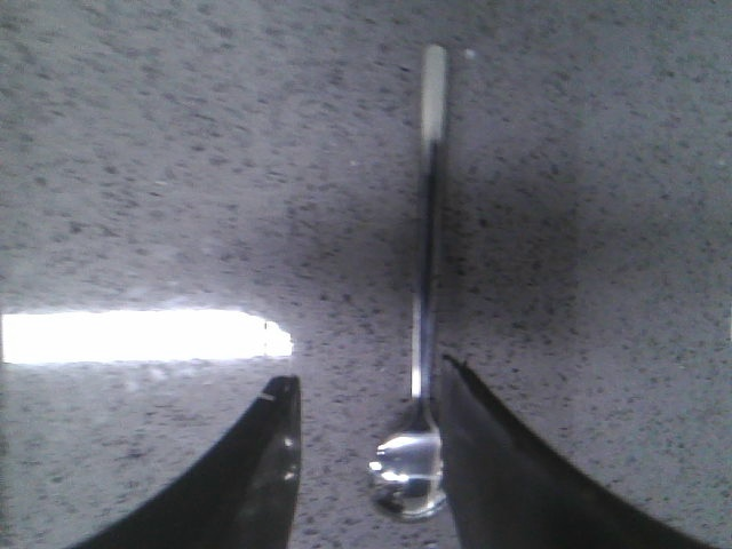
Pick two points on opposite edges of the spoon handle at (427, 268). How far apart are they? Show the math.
Physical size ≈ 13.6 cm
Opposite edges: (422, 403), (436, 46)
Apparent size = sqrt((436 - 422)^2 + (403 - 46)^2) = 357 px
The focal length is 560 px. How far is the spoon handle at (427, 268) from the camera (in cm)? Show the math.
Depth = focal length * physical size / apparent size = 560 * 13.6 / 357 = 21.3 cm
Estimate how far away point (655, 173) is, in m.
0.220
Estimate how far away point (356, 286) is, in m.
0.217
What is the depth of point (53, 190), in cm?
20.5
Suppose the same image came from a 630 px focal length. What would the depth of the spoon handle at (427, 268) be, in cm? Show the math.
Depth = focal length * physical size / apparent size = 630 * 13.6 / 357 = 24.0 cm
